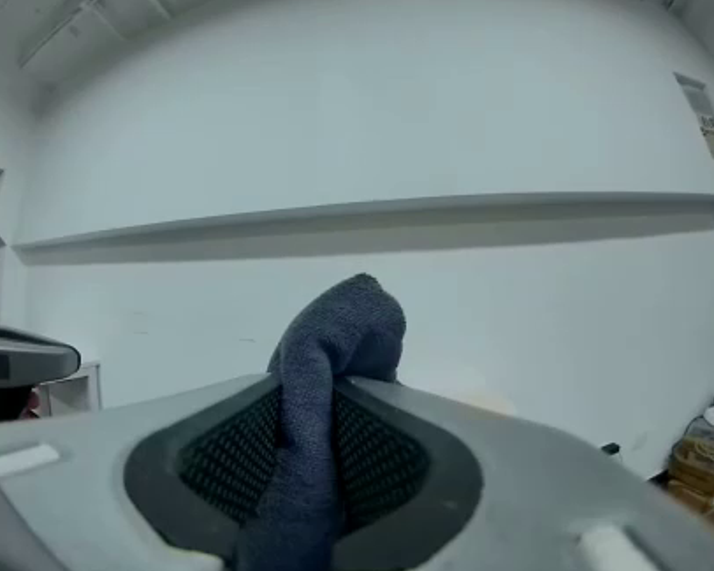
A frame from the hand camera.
1. I'd like the distance from the camera to the cloth at (320, 417).
3.9 in
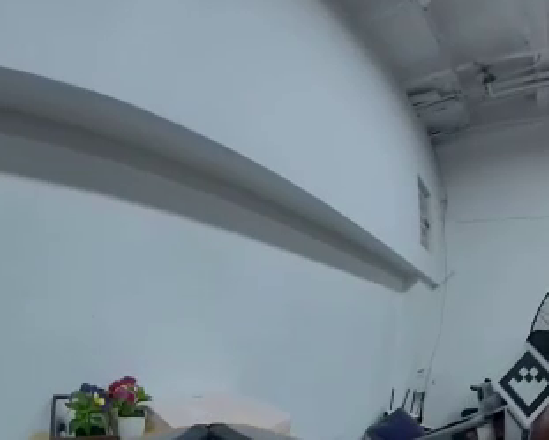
2. I'd like the distance from the camera to point (378, 112).
65.6 in
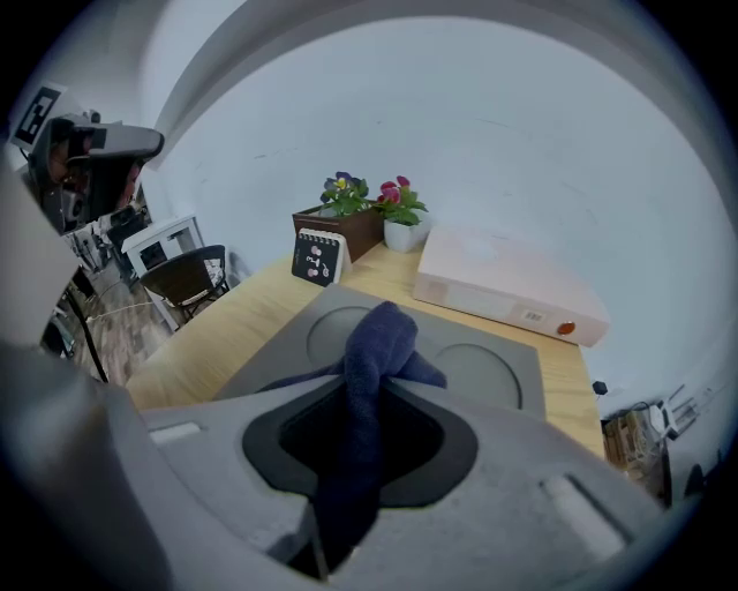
3. I'd like the distance from the camera to the grey box at (490, 373).
4.6 in
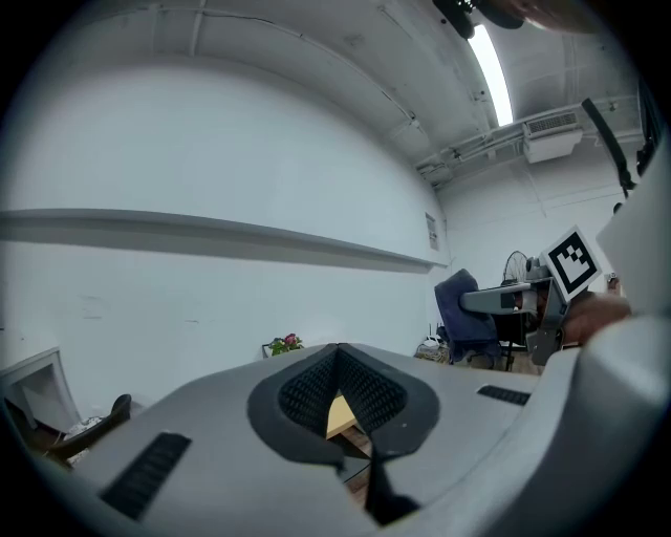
4. I'd like the distance from the camera to point (247, 286).
32.0 in
